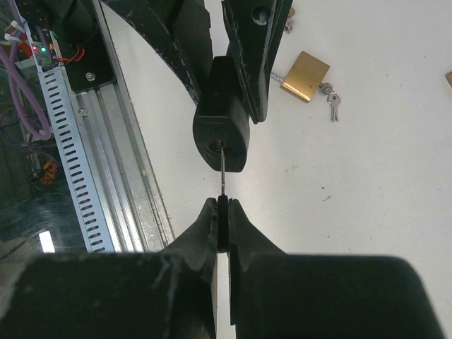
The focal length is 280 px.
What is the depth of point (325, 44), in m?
0.439
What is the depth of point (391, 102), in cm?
42.9
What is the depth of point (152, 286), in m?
0.032
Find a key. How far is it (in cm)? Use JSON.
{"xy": [333, 99], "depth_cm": 42.5}
